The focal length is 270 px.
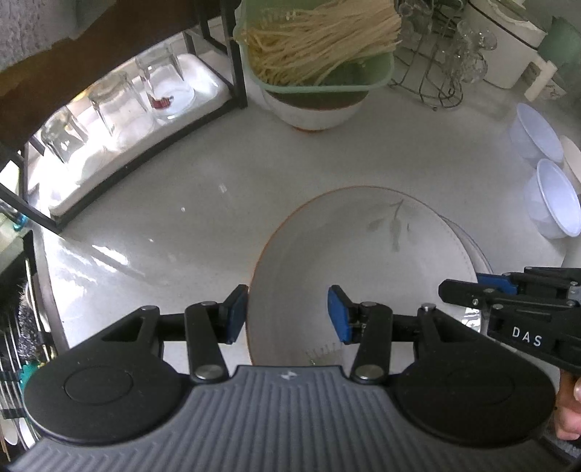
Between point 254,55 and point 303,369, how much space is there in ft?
0.790

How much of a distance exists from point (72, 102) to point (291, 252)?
30.0 cm

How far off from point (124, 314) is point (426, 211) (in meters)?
0.284

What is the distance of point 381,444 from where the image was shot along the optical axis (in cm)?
3.7

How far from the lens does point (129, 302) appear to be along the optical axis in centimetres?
22.3

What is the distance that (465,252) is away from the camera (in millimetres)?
184

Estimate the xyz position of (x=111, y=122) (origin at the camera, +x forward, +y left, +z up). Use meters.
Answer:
(0.268, 0.223, 0.135)

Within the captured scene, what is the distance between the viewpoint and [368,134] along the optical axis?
29.9cm

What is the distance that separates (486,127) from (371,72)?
25.2cm

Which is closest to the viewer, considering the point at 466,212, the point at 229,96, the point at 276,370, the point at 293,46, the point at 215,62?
the point at 276,370

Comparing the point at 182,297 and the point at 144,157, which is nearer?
the point at 182,297

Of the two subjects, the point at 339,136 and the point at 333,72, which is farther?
the point at 339,136

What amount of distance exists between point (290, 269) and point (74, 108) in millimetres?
307

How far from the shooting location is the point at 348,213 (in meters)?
0.188

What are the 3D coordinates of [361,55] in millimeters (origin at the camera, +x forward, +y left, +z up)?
(205, -65, 158)

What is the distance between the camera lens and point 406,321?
0.094 m

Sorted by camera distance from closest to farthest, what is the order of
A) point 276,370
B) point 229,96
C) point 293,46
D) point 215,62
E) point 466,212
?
point 276,370 < point 293,46 < point 466,212 < point 229,96 < point 215,62

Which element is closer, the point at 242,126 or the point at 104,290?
the point at 104,290

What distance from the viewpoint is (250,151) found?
28.6cm

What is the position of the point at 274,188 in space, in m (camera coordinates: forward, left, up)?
(0.270, 0.016, 0.041)

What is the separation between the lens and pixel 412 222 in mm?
197

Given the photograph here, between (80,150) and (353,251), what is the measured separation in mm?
344

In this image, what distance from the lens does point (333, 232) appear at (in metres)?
0.188
